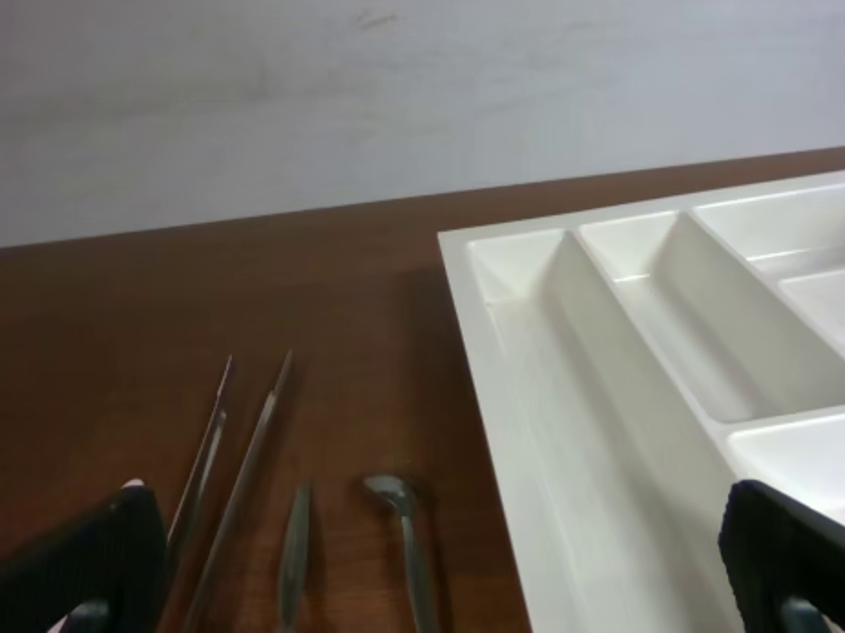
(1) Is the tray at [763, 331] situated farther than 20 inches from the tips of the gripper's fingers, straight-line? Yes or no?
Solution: No
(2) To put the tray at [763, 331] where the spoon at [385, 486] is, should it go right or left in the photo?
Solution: left
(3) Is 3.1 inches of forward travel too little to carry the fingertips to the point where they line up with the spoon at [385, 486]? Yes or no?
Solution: Yes
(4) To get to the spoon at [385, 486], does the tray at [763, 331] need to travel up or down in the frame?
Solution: down
